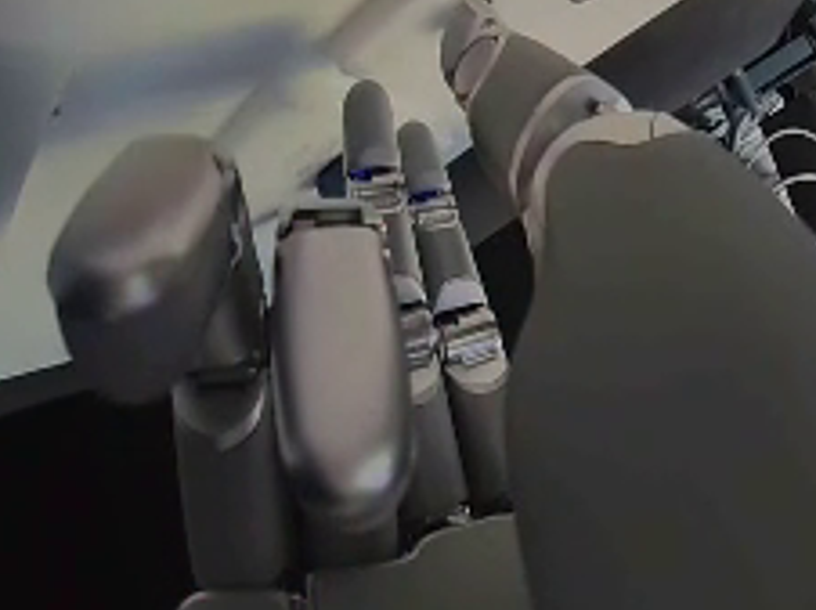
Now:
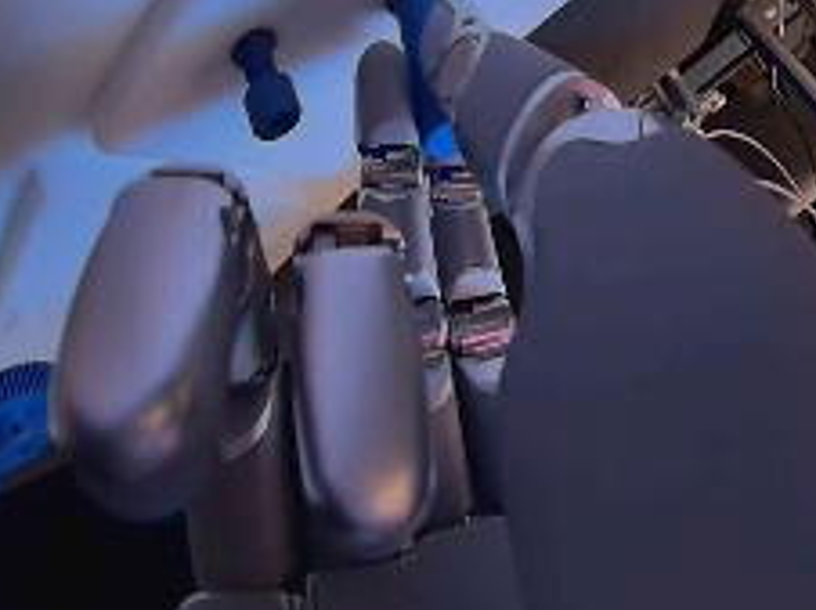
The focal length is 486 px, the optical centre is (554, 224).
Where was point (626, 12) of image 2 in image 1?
[720, 12]
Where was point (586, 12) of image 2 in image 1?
[685, 12]
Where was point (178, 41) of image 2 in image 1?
out of view
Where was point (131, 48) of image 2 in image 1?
out of view
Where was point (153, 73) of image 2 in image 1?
[397, 14]
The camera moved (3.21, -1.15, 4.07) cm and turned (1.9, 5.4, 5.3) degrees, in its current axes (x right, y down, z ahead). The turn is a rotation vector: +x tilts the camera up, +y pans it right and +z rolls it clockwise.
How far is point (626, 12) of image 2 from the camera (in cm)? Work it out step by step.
In image 1: (720, 12)
Lens distortion: too large to triangulate
Depth ≈ 31.9 cm
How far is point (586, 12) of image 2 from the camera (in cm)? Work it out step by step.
In image 1: (685, 12)
Lens distortion: too large to triangulate
Depth ≈ 27.1 cm
